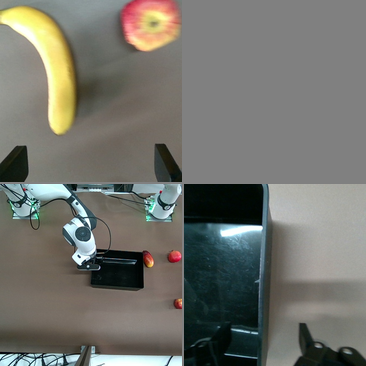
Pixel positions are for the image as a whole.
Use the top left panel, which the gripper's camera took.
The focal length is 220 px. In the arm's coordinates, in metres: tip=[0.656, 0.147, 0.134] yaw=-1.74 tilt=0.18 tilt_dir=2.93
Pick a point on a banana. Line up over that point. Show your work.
Banana: pixel (51, 66)
Spot straight below the gripper: (99, 83)
Error right in the picture ≈ -0.062 m
Error up in the picture ≈ 0.034 m
Picture right, in the arm's axes = (cos(yaw), sin(yaw)) = (cos(-1.74), sin(-1.74)) = (-0.168, -0.986)
Picture up, in the arm's axes = (-sin(yaw), cos(yaw)) = (0.986, -0.168)
Move = error right × picture right + error up × picture up = -0.062 × (-0.168, -0.986) + 0.034 × (0.986, -0.168) = (0.044, 0.055) m
Target = tip + move = (0.656, 0.147) + (0.044, 0.055) = (0.700, 0.202) m
Length of the move = √(0.044² + 0.055²) = 0.070 m
Already lined up (within 0.02 m)? 0.070 ≥ 0.02, so no
